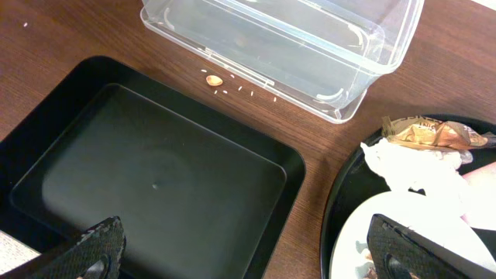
After a quarter turn to the right, which edge would the small black tray near (359, 184) be closer to, the bottom or top?
bottom

Is the small black tray near (359, 184) farther from the left or right edge of the photo?
left

Suppose the lens faces south horizontally: is the black rectangular tray near (121, 150) more to the east or west of the image centre?
east

